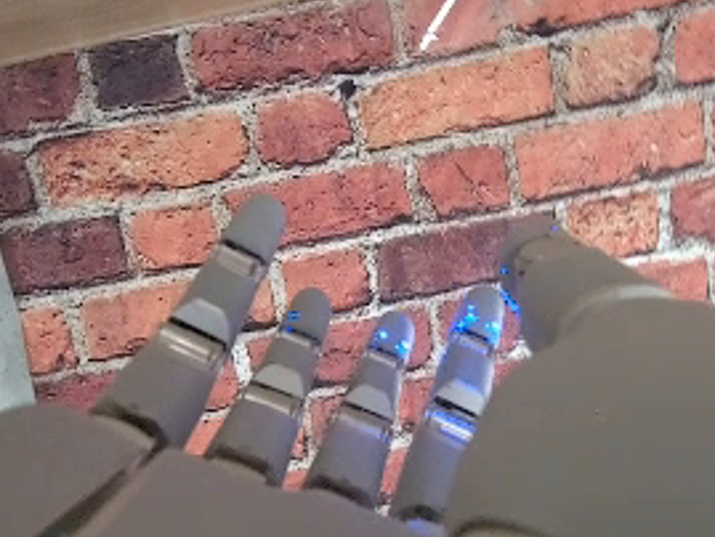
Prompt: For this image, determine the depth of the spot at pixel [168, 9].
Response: The camera is 52.8 centimetres from the spot at pixel [168, 9].

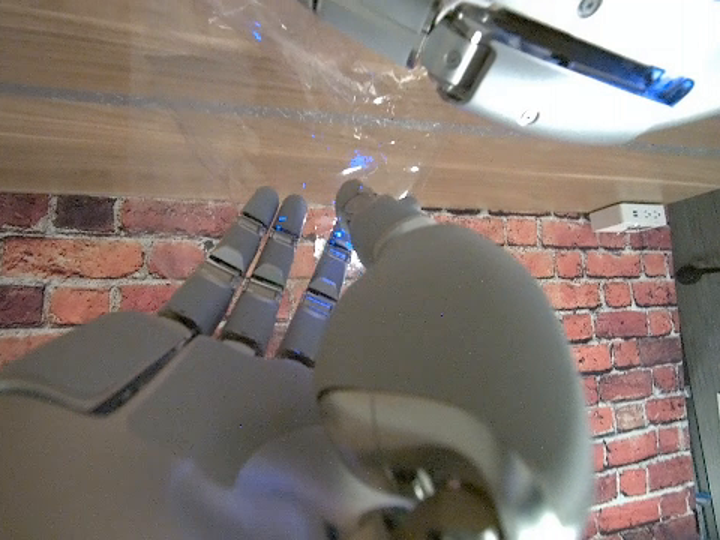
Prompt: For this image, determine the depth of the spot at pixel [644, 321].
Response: The camera is 93.3 centimetres from the spot at pixel [644, 321].

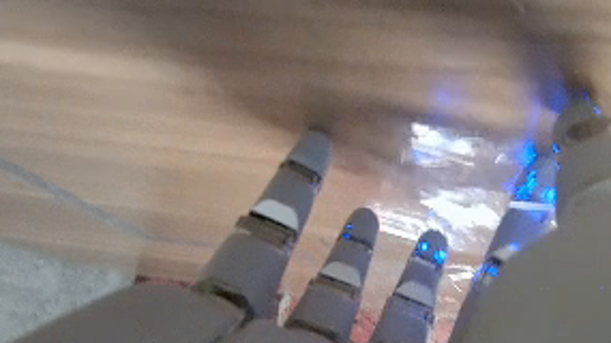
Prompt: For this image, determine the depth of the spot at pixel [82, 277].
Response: The camera is 74.8 centimetres from the spot at pixel [82, 277].

